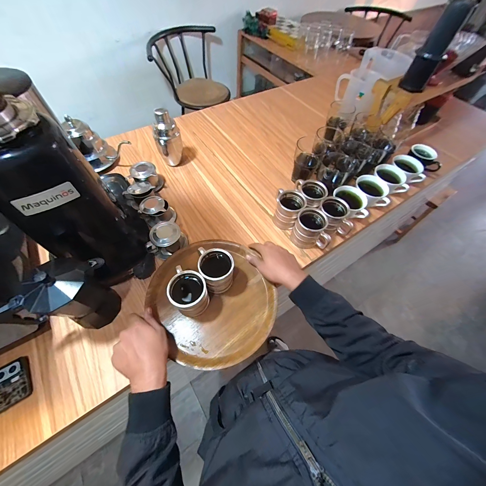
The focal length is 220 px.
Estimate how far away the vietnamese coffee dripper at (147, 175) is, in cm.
66.9
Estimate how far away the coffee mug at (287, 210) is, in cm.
61.2
